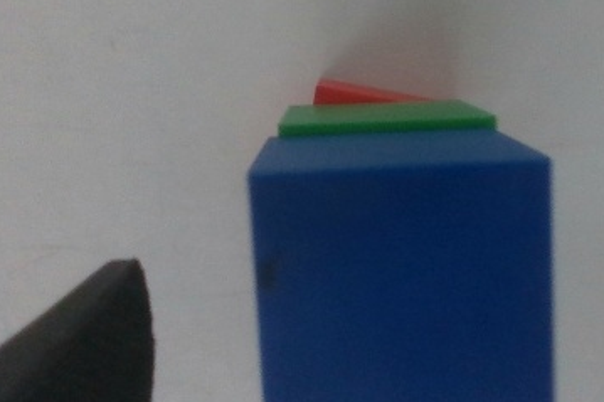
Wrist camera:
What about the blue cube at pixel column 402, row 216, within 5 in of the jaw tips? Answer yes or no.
Yes

